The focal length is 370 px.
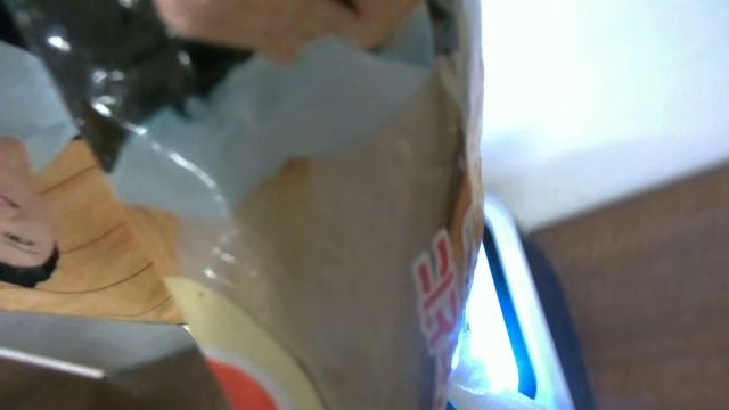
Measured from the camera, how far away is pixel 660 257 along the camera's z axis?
0.604 feet

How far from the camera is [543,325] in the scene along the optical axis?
14.0 centimetres

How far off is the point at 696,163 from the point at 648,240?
0.049 m

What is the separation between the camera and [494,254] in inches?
6.09

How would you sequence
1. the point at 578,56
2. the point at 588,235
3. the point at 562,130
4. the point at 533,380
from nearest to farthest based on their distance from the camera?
the point at 533,380 → the point at 578,56 → the point at 562,130 → the point at 588,235

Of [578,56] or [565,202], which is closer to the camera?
[578,56]

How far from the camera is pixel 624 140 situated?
0.620ft

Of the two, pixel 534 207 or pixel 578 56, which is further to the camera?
pixel 534 207

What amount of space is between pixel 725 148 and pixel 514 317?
0.495 ft

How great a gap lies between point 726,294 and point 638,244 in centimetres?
4.0

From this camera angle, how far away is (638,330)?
0.175 metres

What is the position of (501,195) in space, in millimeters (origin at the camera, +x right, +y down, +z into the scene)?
(87, -5, 228)

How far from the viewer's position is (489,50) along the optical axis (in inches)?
6.32

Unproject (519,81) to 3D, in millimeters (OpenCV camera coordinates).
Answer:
(74, -57, 171)

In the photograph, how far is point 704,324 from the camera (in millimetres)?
160

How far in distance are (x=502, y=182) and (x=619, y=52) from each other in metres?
0.087

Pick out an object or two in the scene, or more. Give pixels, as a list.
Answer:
- packet (285, 228)

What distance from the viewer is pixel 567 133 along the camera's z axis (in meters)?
0.189
